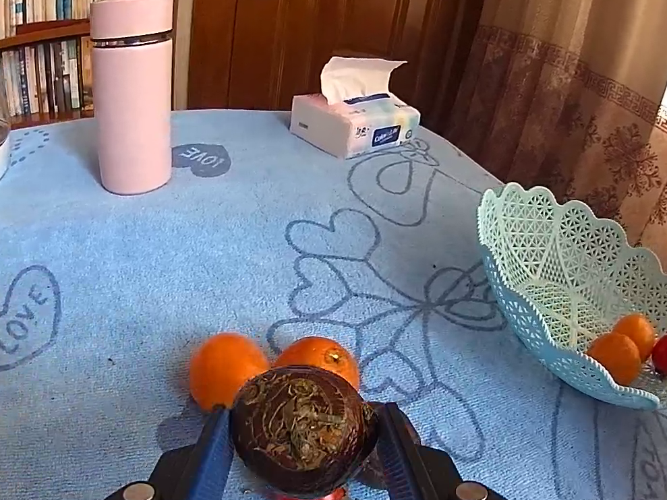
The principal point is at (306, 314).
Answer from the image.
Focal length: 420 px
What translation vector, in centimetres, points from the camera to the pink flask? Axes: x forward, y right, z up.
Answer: [22.1, -12.1, 19.6]
